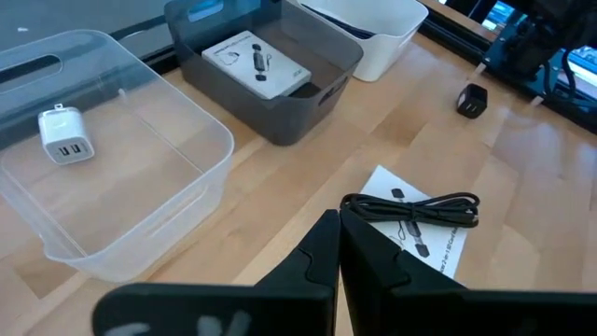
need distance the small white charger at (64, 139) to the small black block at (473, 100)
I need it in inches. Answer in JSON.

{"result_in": 19}

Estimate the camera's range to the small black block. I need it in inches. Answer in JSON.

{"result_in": 17}

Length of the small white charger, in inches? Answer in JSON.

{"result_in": 2}

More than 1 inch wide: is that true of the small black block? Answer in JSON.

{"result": true}

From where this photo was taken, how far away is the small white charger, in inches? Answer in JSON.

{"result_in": 10}

